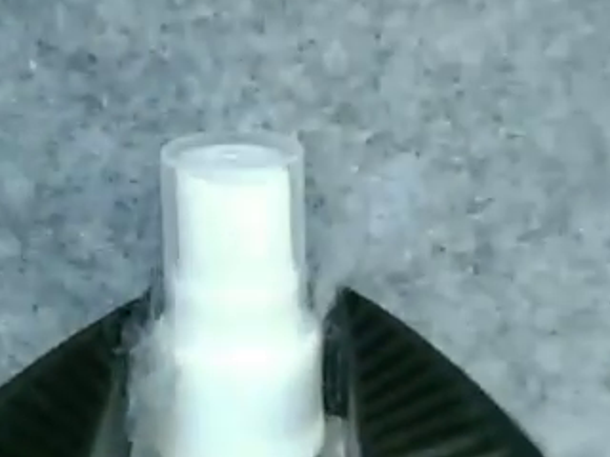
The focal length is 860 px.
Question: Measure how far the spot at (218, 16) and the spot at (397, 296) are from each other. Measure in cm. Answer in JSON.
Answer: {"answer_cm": 4.7}

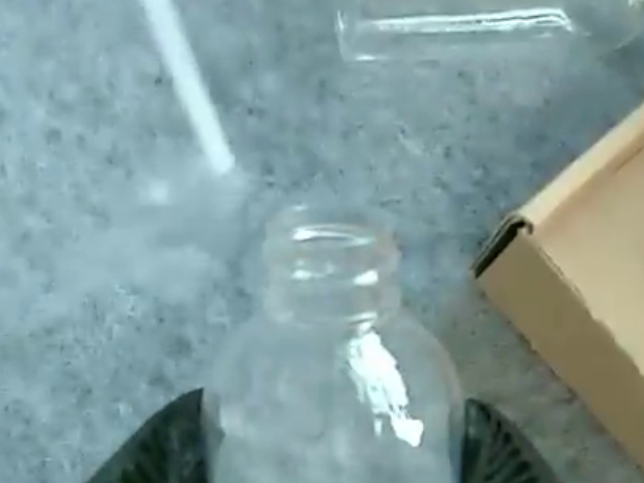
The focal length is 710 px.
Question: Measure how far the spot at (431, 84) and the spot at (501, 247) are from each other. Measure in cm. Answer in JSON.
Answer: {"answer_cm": 6.9}

